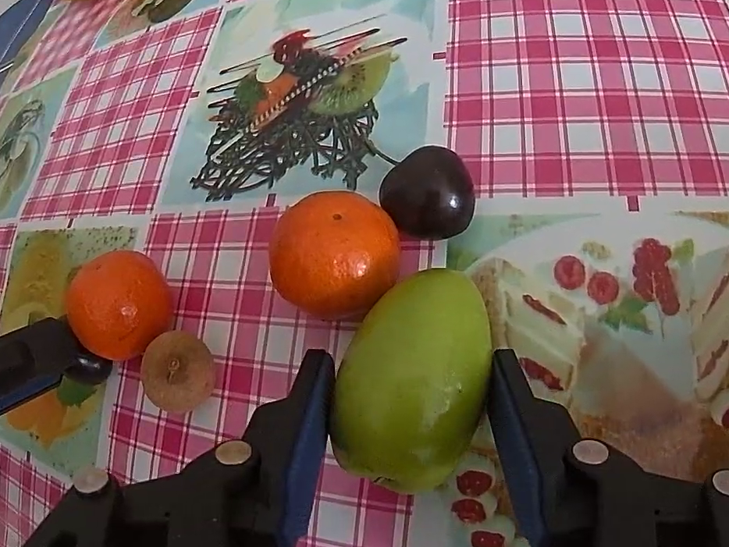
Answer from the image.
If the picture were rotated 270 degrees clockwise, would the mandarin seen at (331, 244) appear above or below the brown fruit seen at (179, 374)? above
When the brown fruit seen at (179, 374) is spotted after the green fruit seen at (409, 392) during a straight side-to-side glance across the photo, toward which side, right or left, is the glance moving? left
